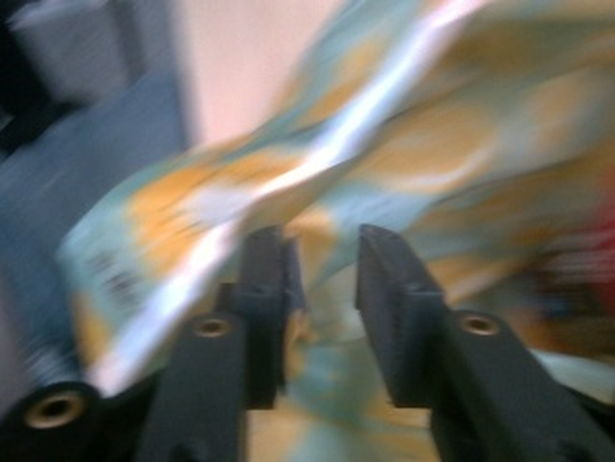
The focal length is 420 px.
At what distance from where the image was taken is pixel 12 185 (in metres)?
0.255

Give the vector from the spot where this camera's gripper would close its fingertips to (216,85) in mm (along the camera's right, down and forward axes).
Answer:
(-53, -87, 116)

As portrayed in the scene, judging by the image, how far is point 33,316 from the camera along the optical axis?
20.0 centimetres

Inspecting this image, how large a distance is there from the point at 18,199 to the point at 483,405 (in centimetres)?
28.5

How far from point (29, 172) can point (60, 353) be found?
13.2 cm

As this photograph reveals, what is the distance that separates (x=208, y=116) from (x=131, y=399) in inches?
7.37

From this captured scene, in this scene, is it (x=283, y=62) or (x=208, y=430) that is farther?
(x=283, y=62)

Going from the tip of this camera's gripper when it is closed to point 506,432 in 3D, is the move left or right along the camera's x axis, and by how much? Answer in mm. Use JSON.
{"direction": "right", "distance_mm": 20}

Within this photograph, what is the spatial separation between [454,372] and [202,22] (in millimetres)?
248

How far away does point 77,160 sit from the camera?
0.261 m

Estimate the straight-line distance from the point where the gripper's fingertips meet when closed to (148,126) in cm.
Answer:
19.5

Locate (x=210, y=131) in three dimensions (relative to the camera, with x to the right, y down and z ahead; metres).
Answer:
(-0.051, -0.052, 0.217)

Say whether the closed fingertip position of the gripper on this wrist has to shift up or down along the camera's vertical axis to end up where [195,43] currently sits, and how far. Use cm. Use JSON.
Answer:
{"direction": "up", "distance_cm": 11.6}

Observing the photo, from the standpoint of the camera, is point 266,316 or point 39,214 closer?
point 266,316

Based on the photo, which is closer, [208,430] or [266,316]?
[208,430]

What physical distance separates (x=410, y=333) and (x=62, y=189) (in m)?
0.253

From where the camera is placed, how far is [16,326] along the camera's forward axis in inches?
7.56

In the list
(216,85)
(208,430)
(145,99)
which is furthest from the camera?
(145,99)

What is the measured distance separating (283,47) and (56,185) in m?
0.164

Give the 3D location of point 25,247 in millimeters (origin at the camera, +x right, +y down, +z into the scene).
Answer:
(-162, 9, 230)

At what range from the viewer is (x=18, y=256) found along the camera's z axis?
0.223m

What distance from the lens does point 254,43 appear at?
23.7 centimetres

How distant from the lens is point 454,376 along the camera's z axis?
0.062 m

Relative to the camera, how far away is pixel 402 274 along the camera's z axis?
0.078 metres

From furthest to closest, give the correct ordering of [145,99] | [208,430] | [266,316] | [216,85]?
[145,99] > [216,85] > [266,316] > [208,430]

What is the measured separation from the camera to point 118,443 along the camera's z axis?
0.054 m

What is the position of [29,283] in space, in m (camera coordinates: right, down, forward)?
(-0.148, 0.028, 0.214)
